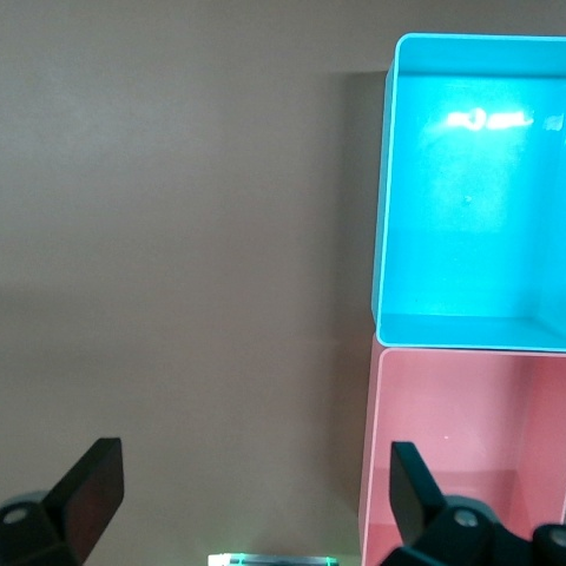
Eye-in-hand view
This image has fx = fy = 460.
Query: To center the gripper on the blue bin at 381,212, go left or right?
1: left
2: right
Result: 2
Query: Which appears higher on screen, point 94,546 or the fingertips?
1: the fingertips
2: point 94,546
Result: 1
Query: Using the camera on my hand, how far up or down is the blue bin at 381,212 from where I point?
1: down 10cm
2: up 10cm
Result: 2
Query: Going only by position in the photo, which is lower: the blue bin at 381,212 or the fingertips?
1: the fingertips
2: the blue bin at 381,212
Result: 1
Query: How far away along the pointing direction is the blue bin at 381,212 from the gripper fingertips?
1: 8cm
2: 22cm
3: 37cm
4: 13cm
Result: 3
